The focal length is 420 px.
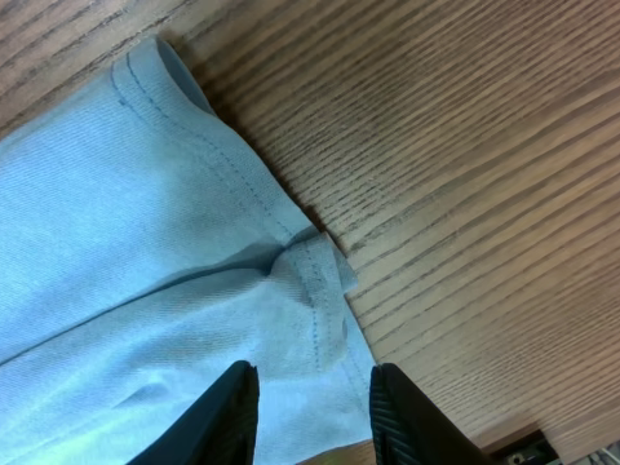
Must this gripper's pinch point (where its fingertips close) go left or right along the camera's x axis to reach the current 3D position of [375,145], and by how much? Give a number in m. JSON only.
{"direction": "right", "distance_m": 0.024}

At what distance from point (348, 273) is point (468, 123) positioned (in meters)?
0.076

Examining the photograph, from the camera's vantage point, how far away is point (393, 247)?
179 mm

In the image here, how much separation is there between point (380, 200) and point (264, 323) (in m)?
0.069

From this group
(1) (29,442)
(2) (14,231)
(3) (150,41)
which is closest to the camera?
(3) (150,41)

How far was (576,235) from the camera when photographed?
0.191 metres

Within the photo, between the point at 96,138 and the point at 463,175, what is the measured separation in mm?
134

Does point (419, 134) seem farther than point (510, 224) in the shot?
No

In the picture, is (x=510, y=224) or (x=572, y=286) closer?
(x=510, y=224)

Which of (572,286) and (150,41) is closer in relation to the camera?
(150,41)

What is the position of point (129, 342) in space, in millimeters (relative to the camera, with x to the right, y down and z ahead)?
(-72, 44, 168)

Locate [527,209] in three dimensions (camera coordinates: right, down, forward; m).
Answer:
(0.094, -0.010, 0.180)

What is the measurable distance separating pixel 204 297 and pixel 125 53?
90 millimetres

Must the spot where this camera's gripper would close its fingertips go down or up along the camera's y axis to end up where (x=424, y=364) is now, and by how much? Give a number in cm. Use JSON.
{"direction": "down", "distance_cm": 3.5}

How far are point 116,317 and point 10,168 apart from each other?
6.6 cm

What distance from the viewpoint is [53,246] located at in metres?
0.151

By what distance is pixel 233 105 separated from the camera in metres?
0.141

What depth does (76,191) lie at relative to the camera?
0.142 meters

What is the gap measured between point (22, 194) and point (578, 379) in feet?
0.961

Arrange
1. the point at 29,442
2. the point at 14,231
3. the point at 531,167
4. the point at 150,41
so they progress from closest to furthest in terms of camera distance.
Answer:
the point at 150,41 → the point at 14,231 → the point at 531,167 → the point at 29,442

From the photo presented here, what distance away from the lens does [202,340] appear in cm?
17.3

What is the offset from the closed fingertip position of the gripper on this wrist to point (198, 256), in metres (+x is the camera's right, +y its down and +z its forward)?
(-0.044, -0.025, 0.067)

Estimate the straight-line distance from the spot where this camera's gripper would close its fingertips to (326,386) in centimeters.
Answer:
11.8

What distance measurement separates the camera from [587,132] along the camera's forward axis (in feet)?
0.543

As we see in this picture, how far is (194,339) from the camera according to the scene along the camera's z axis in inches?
6.77

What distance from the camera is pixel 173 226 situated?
154 mm

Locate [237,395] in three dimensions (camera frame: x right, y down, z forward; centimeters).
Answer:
(-1.3, 3.0, 7.7)
